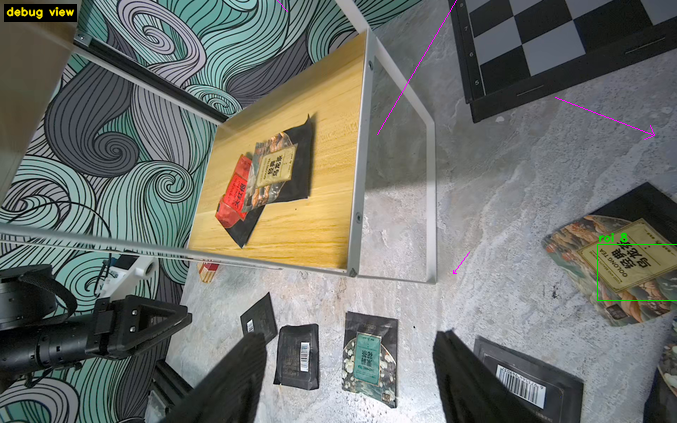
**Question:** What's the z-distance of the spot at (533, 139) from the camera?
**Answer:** Around 249 millimetres.

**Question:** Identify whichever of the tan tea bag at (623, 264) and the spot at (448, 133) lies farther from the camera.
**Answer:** the spot at (448, 133)

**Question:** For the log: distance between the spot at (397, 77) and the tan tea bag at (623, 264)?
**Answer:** 250 millimetres

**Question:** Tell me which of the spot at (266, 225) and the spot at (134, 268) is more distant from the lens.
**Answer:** The spot at (134, 268) lies farther out.

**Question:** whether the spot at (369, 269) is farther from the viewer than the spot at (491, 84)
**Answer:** Yep.

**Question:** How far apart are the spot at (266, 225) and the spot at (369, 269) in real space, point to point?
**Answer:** 166 millimetres or so.

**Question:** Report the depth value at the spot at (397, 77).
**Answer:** Maybe 258 millimetres.

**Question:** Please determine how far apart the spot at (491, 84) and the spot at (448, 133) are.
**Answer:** I'd say 67 millimetres.

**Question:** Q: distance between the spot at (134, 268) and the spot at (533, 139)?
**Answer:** That's roughly 588 millimetres.

